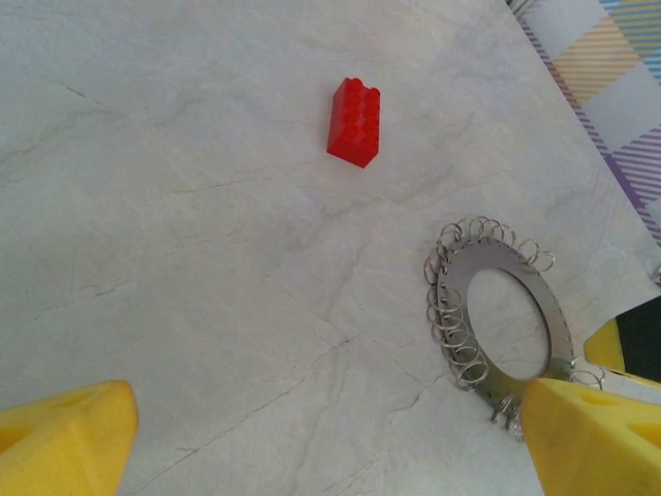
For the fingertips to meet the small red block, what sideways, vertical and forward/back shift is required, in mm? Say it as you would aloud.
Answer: Right twenty millimetres, then up twenty-eight millimetres, then forward two hundred twenty-four millimetres
